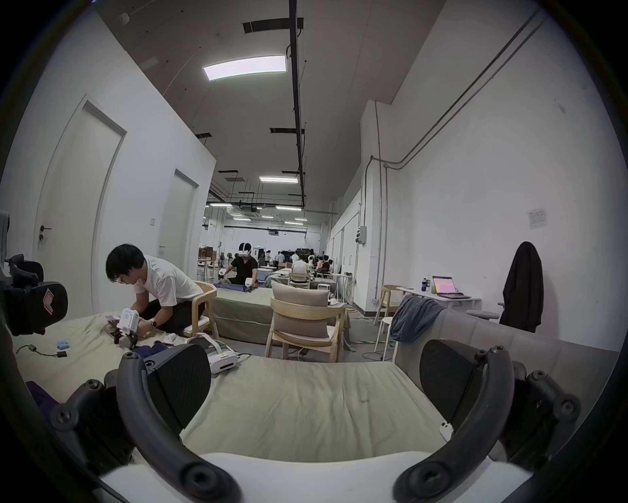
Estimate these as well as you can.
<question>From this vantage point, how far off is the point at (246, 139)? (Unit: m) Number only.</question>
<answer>5.78</answer>
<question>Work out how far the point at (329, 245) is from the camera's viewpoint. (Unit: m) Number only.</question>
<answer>7.97</answer>
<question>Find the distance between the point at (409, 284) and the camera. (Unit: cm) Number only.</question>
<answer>301</answer>
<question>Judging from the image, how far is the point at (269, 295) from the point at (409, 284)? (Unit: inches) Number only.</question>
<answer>93</answer>
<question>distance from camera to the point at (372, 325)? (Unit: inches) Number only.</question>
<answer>116</answer>
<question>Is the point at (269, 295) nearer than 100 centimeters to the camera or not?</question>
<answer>No</answer>
